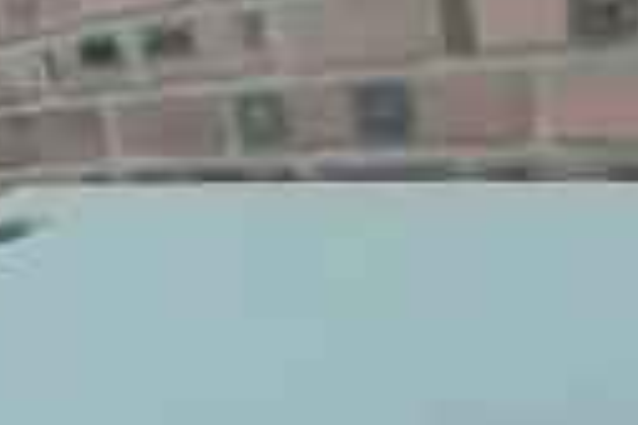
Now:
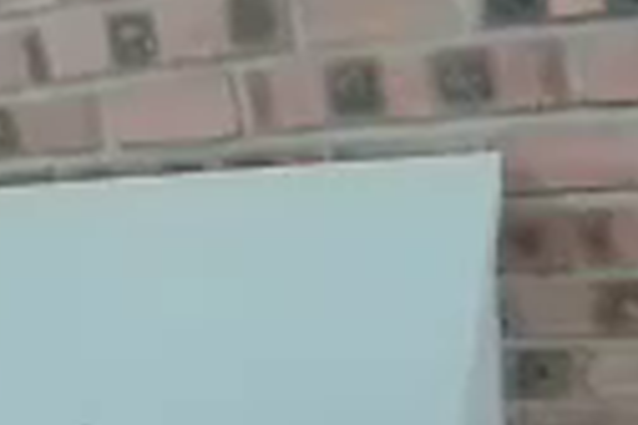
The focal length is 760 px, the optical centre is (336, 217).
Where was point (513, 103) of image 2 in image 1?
out of view
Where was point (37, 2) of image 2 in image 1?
out of view
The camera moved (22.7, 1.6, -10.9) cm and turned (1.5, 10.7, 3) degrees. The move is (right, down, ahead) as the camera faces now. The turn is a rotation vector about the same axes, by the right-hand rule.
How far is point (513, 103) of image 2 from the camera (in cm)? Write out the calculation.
In image 1: out of view, so can't triangulate
Depth by eye ≈ 51.8 cm
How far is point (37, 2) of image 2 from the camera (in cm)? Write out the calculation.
In image 1: out of view, so can't triangulate
Depth by eye ≈ 57.1 cm
